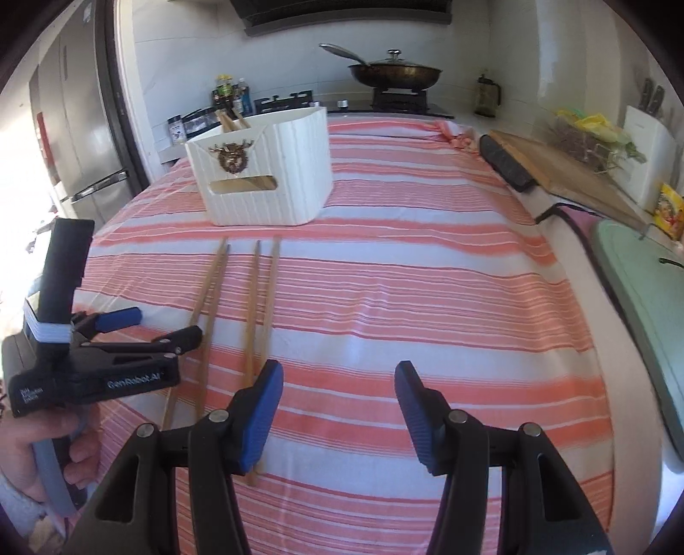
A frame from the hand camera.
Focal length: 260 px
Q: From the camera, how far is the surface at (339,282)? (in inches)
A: 9.1 in from the camera.
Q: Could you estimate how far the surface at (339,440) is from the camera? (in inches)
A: It's roughly 5.5 in from the lens.
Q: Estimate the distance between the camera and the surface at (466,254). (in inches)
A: Roughly 9.4 in from the viewpoint.
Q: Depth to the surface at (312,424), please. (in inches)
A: That's 5.8 in.
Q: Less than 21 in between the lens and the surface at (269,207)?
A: Yes
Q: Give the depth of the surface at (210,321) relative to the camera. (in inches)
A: The surface at (210,321) sits about 8.3 in away.
